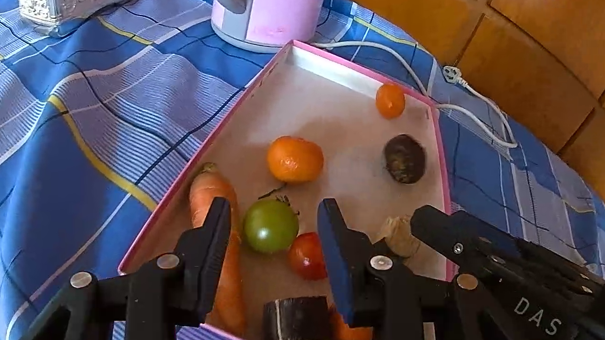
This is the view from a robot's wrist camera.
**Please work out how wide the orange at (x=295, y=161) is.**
4.0 centimeters.

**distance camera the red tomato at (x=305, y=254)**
15.8 centimeters.

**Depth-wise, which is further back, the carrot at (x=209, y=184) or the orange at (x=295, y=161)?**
The orange.

